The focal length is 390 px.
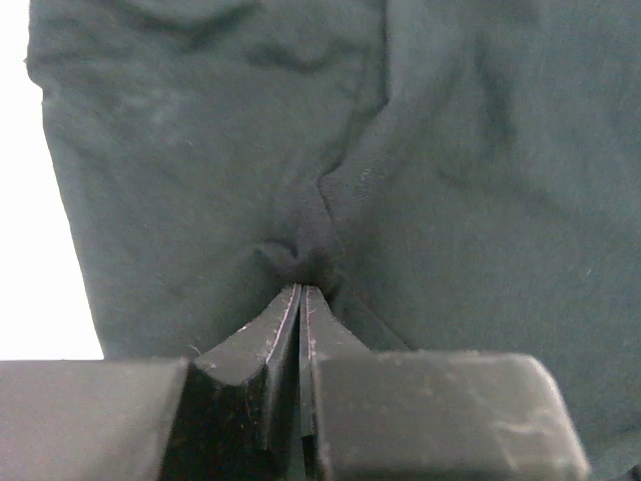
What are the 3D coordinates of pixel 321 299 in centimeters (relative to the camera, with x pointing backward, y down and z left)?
(-12.3, 1.6, -0.2)

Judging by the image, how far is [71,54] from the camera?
0.147 m

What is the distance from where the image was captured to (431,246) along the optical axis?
14.4cm

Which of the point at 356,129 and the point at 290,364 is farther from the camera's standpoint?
the point at 356,129

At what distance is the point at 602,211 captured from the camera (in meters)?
0.142

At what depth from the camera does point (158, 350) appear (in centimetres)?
13.7

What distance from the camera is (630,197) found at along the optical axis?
0.467ft

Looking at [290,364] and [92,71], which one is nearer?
[290,364]

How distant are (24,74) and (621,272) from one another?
241mm

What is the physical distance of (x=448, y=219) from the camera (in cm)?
14.5

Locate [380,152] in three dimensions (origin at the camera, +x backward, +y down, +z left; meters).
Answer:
(-0.144, -0.034, -0.023)

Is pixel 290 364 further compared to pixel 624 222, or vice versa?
pixel 624 222

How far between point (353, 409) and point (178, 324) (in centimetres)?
12.0

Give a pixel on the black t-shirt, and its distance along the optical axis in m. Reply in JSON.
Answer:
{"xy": [230, 150], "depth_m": 0.146}

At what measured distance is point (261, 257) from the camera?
0.142 metres

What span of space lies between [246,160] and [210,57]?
43 millimetres

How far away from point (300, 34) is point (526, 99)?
0.089 m

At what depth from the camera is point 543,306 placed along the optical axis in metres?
0.141
